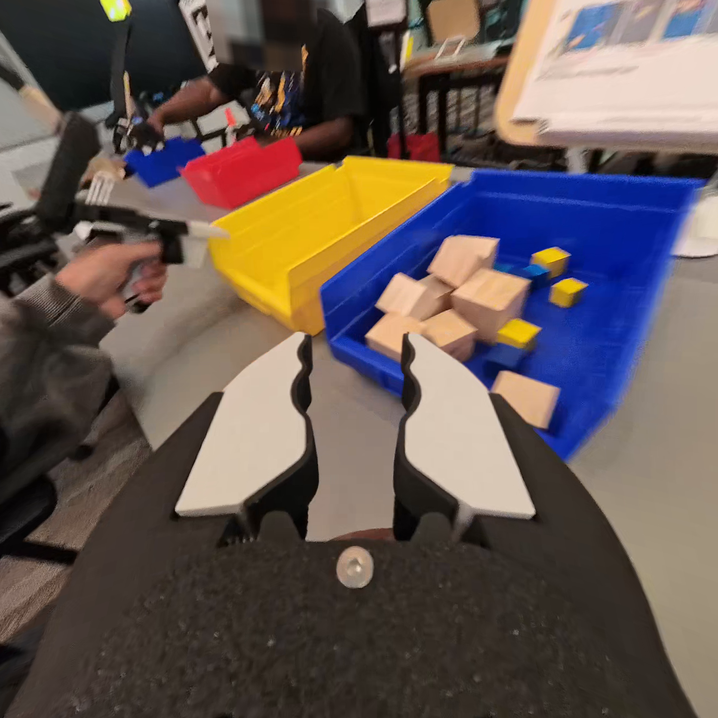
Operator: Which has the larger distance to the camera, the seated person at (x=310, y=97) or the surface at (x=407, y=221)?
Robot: the seated person at (x=310, y=97)
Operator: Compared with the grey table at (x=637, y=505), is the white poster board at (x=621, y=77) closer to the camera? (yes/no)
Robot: no
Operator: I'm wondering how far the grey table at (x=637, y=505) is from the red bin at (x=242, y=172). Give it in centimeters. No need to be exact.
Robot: 99 cm
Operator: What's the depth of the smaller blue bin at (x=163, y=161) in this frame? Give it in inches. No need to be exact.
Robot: 48 in
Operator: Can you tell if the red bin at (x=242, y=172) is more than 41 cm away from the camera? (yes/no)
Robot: yes
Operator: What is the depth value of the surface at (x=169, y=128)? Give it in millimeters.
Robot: 3310 mm
